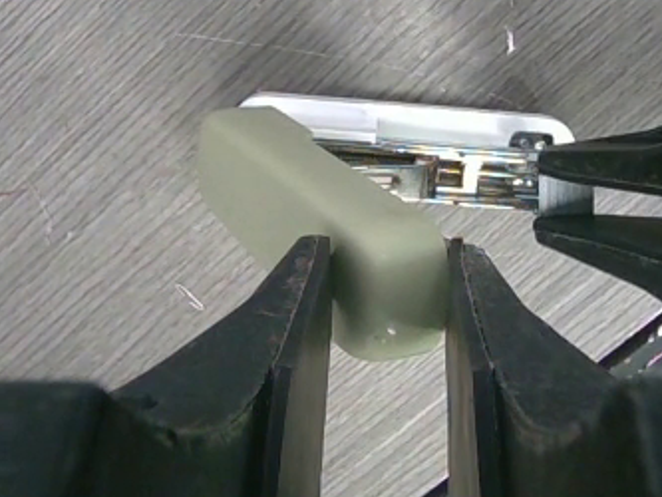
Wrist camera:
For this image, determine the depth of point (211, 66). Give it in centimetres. roughly 23.5 centimetres
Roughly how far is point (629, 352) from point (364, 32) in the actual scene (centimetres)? roughly 15.4 centimetres
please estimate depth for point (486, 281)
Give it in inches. roughly 4.6 inches
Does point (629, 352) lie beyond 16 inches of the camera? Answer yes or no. no
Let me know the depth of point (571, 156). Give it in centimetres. roughly 18.5 centimetres
